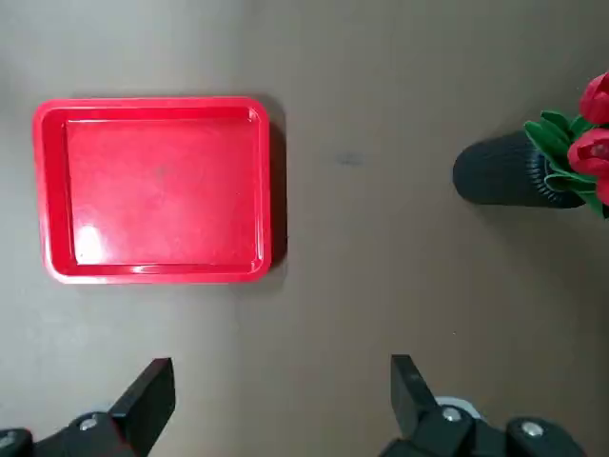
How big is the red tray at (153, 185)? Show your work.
Real size ≈ 33.1 cm
Edges: (38, 192), (268, 189)
Apparent size = √((268 - 38)² + (192 - 189)²) = 230 px
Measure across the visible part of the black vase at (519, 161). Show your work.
Real size ≈ 8.5 cm
Edges: (517, 205), (521, 130)
Apparent size = √((521 - 517)² + (205 - 130)²) = 75 px
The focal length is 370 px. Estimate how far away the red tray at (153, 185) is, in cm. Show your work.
Distance = focal length × real size / apparent size = 370 × 33.1 / 230 = 53.2 cm
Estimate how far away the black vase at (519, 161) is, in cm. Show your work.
Distance = focal length × real size / apparent size = 370 × 8.5 / 75 = 41.9 cm
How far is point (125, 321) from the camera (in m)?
0.574
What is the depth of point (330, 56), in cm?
54.3
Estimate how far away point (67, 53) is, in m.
0.534
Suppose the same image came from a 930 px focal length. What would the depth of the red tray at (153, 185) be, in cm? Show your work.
Distance = focal length × real size / apparent size = 930 × 33.1 / 230 = 133.8 cm
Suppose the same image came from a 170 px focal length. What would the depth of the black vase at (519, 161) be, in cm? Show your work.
Distance = focal length × real size / apparent size = 170 × 8.5 / 75 = 19.3 cm
